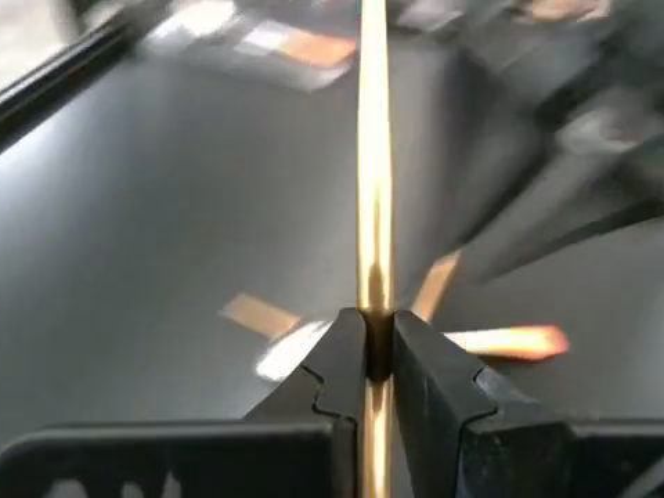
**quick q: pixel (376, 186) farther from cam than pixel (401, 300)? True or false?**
False.

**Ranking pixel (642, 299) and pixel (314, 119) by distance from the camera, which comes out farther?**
Pixel (314, 119).

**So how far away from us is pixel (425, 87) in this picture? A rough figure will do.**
44 centimeters.

